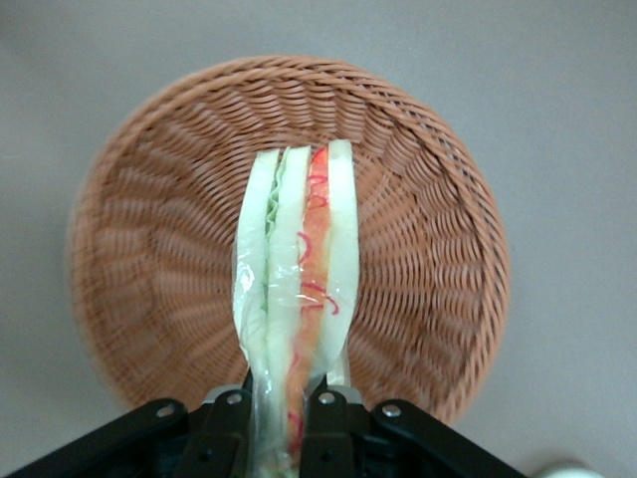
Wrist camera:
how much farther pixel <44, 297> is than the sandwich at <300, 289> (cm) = 18.8
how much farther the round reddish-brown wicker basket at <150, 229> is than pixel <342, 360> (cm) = 15.5
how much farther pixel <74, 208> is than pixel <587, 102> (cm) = 4.2
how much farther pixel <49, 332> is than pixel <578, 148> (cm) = 5.6
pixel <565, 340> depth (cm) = 30.0
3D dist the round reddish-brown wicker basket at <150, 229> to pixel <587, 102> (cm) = 33.3
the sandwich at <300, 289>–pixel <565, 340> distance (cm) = 26.1
